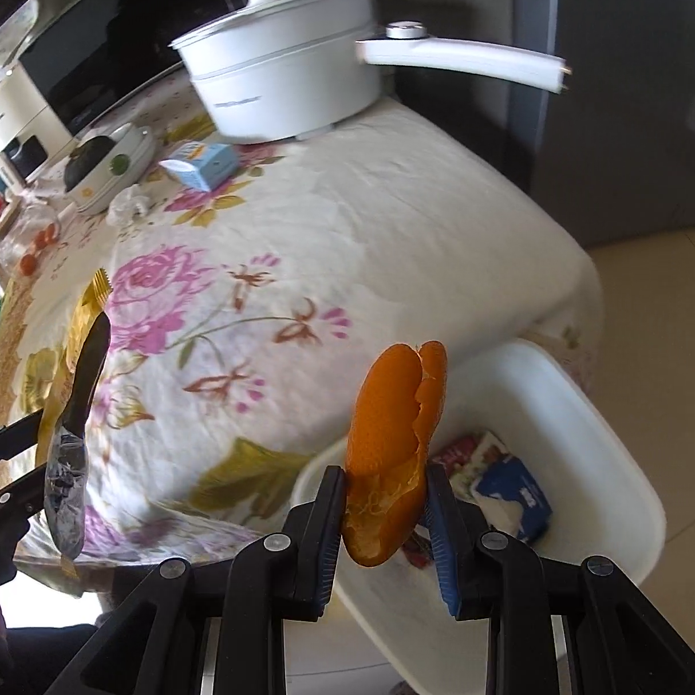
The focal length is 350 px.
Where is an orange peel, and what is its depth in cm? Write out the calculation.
Pixel: (401, 398)
Endpoints: (347, 443), (426, 458)
Size in pixels = √((426 - 347)² + (458 - 443)²) = 80 px
Actual size ≈ 2.7 cm
Depth = focal length · actual size / size in pixels = 350 · 2.7 / 80 = 11.8 cm
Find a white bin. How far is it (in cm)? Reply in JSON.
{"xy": [512, 390], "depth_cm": 30.1}
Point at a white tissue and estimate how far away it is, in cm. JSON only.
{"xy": [130, 204], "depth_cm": 29.1}
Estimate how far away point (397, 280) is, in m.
0.22
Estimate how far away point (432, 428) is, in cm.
12.2
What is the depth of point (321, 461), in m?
0.24
